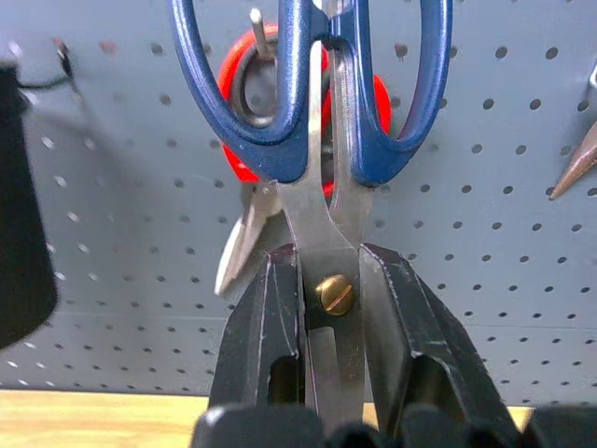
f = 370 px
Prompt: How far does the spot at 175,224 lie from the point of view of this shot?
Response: About 23 cm.

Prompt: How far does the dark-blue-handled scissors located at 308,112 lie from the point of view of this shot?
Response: About 8 cm.

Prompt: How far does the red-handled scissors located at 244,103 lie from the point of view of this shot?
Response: About 18 cm.

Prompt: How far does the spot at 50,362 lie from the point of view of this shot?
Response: About 31 cm.

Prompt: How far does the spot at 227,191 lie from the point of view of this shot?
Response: About 22 cm.

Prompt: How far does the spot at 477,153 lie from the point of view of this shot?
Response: About 20 cm.

